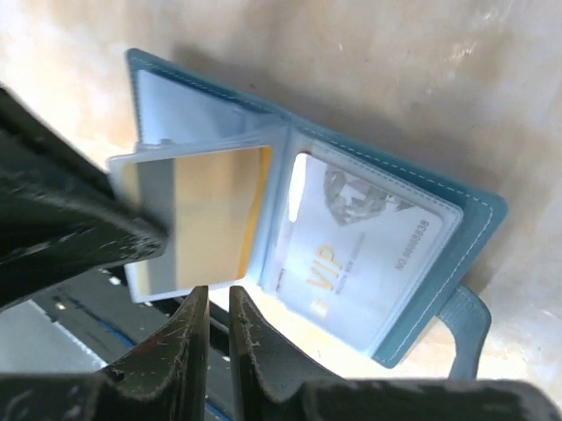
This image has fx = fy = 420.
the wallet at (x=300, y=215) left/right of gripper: Right
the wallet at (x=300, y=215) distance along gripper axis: 0.034 meters
